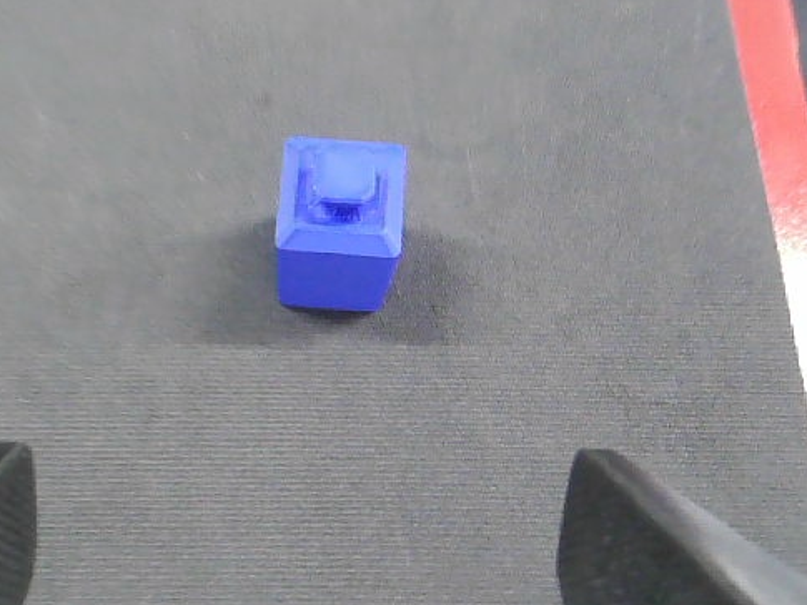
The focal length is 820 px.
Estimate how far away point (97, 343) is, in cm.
35.5
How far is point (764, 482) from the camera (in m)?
0.342
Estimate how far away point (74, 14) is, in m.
0.407
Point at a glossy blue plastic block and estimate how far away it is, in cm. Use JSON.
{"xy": [338, 231], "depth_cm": 29.3}
